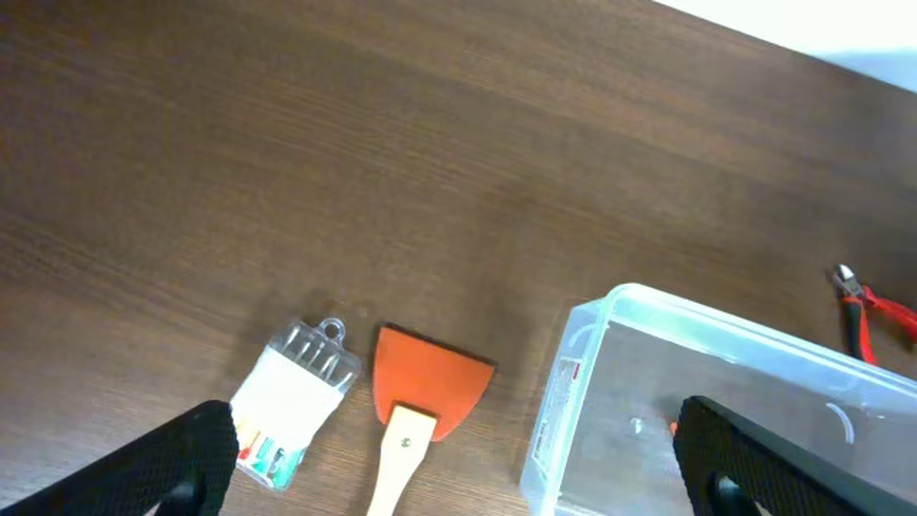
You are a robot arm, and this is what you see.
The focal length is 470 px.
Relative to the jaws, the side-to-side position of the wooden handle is 0.04 m to the left.
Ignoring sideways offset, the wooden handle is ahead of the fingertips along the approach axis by 0.19 m.
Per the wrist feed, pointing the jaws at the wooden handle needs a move down.
